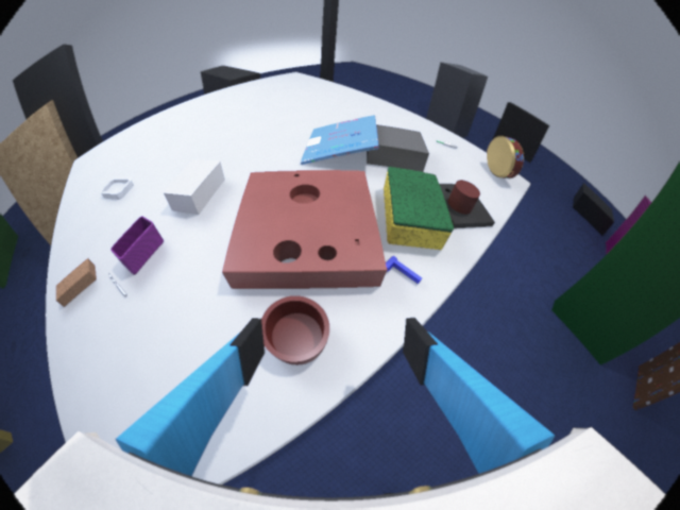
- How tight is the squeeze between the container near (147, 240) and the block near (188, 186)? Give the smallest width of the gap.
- 46 millimeters
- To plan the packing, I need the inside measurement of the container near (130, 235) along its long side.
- 60 millimeters
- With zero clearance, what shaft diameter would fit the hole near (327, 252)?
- 19 millimeters
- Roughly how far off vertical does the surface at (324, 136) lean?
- 70°
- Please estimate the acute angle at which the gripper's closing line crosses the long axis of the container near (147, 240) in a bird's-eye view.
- 65°
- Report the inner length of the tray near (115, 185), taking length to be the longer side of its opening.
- 69 millimeters
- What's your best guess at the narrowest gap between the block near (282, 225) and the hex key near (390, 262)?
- 4 millimeters
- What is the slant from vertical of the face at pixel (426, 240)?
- 0°
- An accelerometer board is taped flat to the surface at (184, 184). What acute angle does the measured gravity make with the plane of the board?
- 90°
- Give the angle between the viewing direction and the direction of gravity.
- 37°
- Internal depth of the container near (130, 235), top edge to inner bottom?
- 33 millimeters
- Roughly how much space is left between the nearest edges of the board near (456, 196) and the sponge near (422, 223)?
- 7 millimeters
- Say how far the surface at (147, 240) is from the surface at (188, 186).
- 93 millimeters
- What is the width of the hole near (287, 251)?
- 28 millimeters
